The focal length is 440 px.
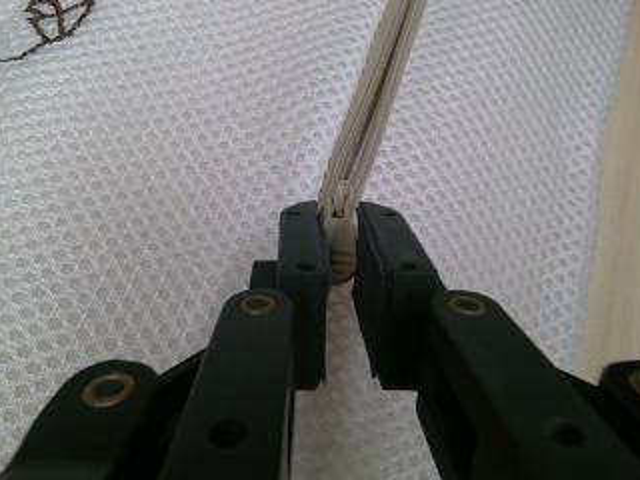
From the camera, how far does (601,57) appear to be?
0.165m

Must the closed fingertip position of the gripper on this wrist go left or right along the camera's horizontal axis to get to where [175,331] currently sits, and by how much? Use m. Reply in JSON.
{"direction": "left", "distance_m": 0.047}

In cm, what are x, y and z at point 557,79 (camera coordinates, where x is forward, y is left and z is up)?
(15.9, -8.6, 5.8)

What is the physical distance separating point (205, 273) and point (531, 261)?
10.0 centimetres

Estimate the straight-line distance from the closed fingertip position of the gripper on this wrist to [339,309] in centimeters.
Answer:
1.6

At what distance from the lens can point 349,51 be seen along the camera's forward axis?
147 millimetres

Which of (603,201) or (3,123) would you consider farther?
(603,201)

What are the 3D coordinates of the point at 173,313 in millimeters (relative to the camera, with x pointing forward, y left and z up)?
(119, 41, -20)

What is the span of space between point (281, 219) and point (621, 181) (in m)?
0.126

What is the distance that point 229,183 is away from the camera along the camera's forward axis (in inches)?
5.07

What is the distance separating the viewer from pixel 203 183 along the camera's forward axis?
128 mm

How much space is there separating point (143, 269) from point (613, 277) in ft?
0.475

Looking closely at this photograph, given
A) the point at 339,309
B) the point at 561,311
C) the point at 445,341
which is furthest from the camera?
the point at 561,311

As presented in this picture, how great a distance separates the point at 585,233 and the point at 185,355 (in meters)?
0.131

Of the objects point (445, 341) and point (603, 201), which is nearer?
point (445, 341)

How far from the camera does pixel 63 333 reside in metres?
0.113

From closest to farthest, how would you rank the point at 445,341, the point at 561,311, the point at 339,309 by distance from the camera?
1. the point at 445,341
2. the point at 339,309
3. the point at 561,311

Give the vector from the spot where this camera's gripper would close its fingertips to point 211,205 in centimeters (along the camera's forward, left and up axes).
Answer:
(1.5, 3.9, 1.2)

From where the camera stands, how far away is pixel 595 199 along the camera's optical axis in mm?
148

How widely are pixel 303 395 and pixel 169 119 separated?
0.090 meters

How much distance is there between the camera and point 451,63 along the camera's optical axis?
15.3 centimetres

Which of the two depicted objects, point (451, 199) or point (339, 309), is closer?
point (339, 309)

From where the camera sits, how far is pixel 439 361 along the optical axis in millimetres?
69

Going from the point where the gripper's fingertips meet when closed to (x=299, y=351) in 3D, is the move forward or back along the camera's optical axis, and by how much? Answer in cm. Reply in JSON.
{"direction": "back", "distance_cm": 3.2}

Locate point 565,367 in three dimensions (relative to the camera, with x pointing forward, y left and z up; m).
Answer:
(0.130, -0.073, -0.038)

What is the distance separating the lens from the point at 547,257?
13.9cm

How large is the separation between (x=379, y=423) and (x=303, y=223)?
0.202 feet
